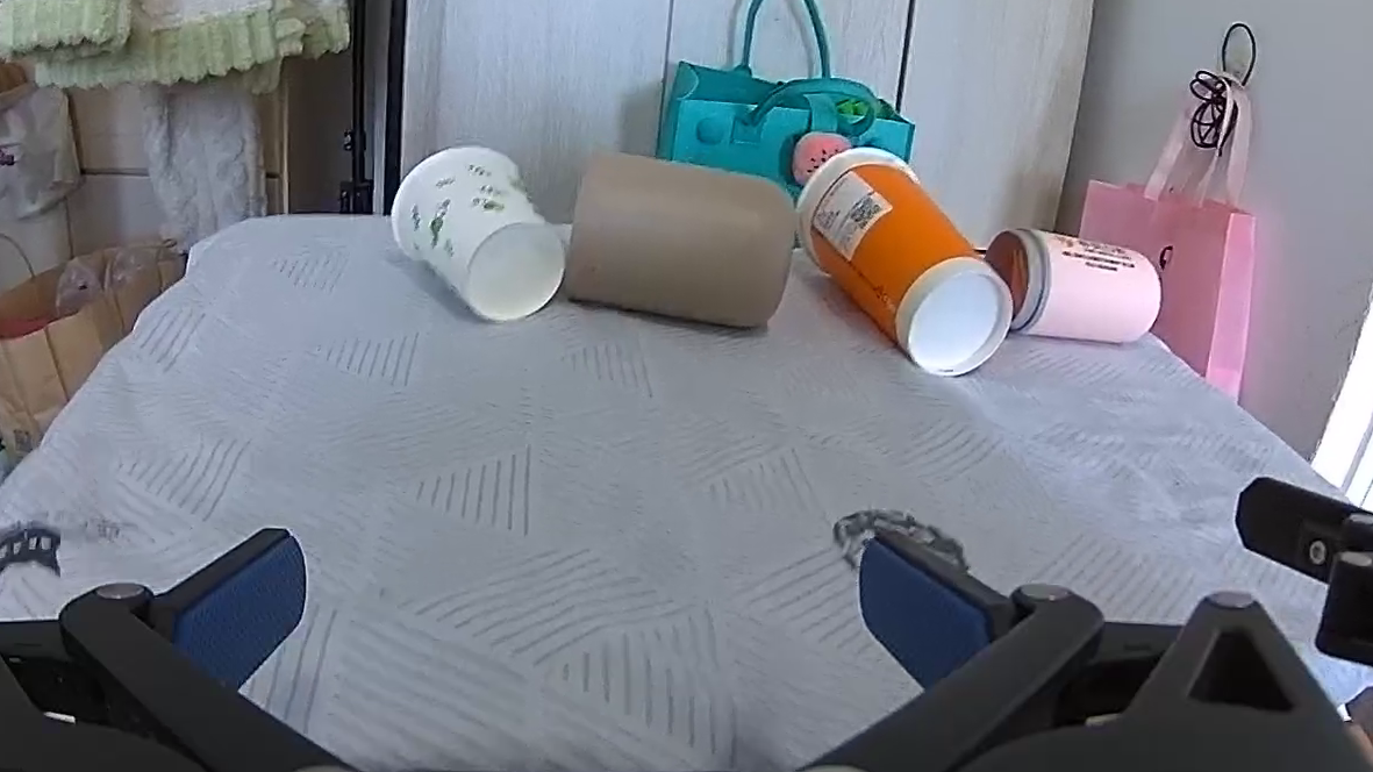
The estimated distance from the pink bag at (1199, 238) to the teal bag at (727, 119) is 59.7 centimetres.
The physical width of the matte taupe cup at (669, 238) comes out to 7.2 centimetres.
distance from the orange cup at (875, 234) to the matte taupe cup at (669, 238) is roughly 11.5 centimetres
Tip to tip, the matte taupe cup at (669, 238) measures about 10.2 centimetres.
